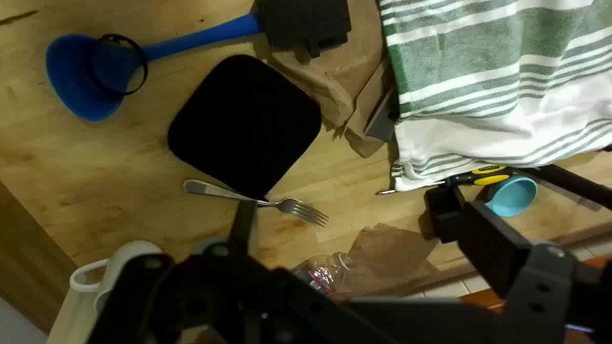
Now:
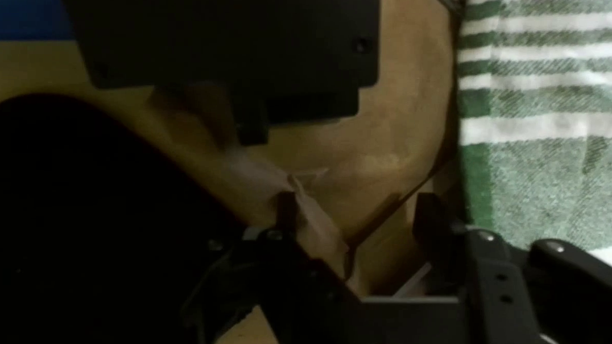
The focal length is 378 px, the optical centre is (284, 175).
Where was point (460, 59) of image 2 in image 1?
[382, 14]
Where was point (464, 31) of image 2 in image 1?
[381, 4]
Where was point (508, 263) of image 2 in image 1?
on the gripper
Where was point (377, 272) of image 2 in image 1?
[367, 107]
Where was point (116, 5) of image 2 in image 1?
[276, 25]
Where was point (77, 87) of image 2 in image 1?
[246, 53]
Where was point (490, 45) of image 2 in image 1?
[391, 7]
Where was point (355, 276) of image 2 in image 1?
[357, 111]
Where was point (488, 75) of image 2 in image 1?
[393, 18]
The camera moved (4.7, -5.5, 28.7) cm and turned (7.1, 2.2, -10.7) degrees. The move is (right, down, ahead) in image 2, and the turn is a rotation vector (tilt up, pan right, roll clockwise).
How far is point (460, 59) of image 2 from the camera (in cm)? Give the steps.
Match in image 1: (382, 14)
Lens distortion: small
Without the rotation = (382, 14) rotated by (-7.1, -2.2, 10.7) degrees = (386, 86)
Shift in x = 386 - 460 = -74 px
Pixels from centre = 386 - 284 = 102 px
Depth = (focal length · move right - pixels from centre · move ahead) / shift = (378 · 4.7 - 102 · 28.7) / (-74) = (1776.6 - 2927.4) / (-74) = -1150.8 / (-74) = 15.6 cm
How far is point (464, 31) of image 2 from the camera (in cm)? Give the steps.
Match in image 1: (381, 4)
Lens distortion: small
Without the rotation = (381, 4) rotated by (-7.1, -2.2, 10.7) degrees = (386, 77)
Shift in x = 386 - 464 = -78 px
Pixels from centre = 386 - 284 = 102 px
Depth = (focal length · move right - pixels from centre · move ahead) / shift = (378 · 4.7 - 102 · 28.7) / (-78) = (1776.6 - 2927.4) / (-78) = -1150.8 / (-78) = 14.8 cm
